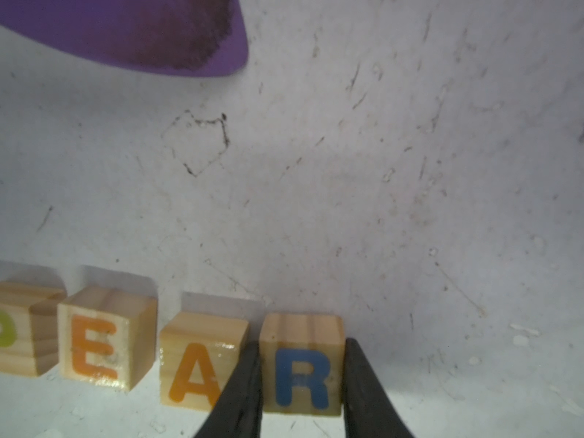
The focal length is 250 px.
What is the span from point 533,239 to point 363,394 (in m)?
0.079

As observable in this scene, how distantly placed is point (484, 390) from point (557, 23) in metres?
0.124

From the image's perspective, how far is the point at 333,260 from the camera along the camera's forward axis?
0.311ft

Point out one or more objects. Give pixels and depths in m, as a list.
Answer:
- block (200, 360): 0.093 m
- tabletop (408, 189): 0.087 m

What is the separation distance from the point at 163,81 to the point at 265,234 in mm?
64

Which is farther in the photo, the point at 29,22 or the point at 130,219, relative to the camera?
the point at 130,219

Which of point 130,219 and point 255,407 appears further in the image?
point 130,219

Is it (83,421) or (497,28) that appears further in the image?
(83,421)

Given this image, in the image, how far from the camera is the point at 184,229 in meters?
0.099

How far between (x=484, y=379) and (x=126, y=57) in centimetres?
16.8

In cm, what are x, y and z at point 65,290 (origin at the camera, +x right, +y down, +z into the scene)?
(-9.8, 2.9, 11.0)

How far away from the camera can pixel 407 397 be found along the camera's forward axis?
10.2cm

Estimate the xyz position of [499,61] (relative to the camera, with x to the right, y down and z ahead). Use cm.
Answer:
(6.8, -4.8, 7.7)

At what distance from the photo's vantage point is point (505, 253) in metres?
0.087

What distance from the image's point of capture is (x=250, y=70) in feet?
0.282

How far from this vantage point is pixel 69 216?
10.3cm

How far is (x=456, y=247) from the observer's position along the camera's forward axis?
8.9 centimetres

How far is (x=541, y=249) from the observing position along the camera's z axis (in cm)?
8.6
